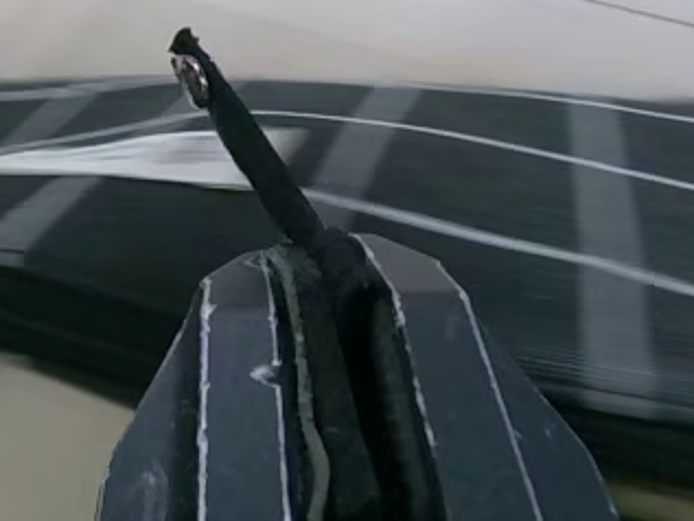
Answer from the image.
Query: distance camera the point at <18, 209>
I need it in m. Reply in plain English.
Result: 0.118 metres, roughly.
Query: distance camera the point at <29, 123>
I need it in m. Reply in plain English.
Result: 0.180 metres, roughly.
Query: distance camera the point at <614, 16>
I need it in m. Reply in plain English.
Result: 0.223 metres, roughly.
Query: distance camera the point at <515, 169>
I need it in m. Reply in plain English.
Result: 0.143 metres, roughly.
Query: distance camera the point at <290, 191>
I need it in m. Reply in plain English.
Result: 0.096 metres, roughly.
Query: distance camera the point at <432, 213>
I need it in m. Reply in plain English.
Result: 0.128 metres, roughly.
